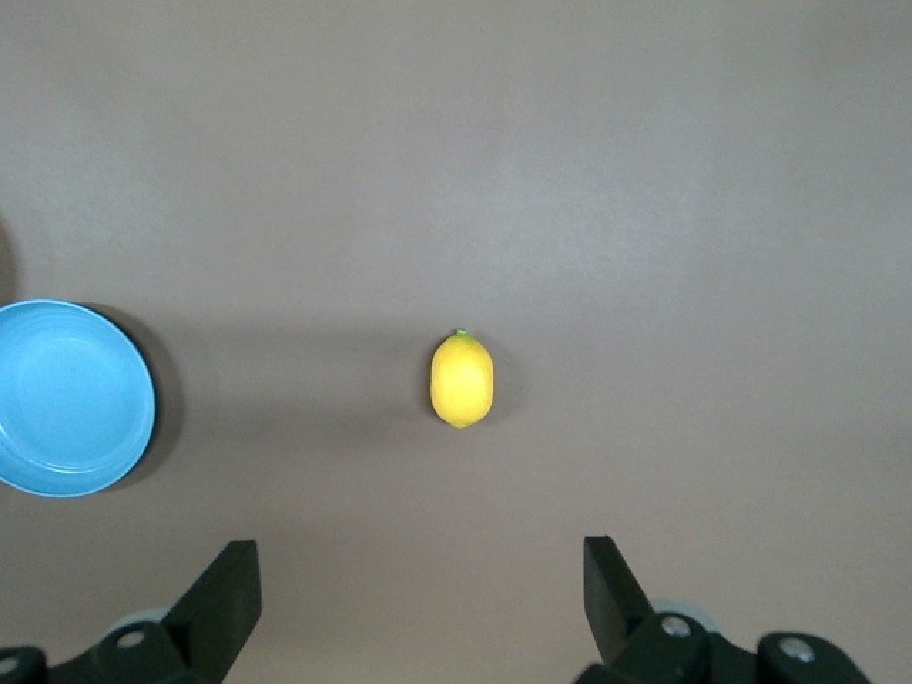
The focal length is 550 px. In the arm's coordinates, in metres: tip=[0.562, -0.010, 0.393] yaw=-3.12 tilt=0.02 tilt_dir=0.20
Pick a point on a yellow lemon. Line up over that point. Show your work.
Yellow lemon: at (462, 378)
Going straight down, the gripper lands at: (449, 365)
Gap right in the image: about 0.011 m
Gap up in the image: about -0.011 m
Image right, in the arm's axes = (cos(yaw), sin(yaw)) = (cos(-3.12), sin(-3.12)) = (-1.000, -0.022)
Image up, in the arm's axes = (-sin(yaw), cos(yaw)) = (0.022, -1.000)
Move = gap right * image right + gap up * image up = 0.011 * (-1.000, -0.022) + (-0.011) * (0.022, -1.000) = (-0.011, 0.011) m
Target = tip + move = (0.562, -0.010) + (-0.011, 0.011) = (0.551, 0.001) m
Length of the move = sqrt((-0.011)^2 + 0.011^2) = 0.016 m
Lined up before moving (within 0.02 m)? 0.016 < 0.02, so yes
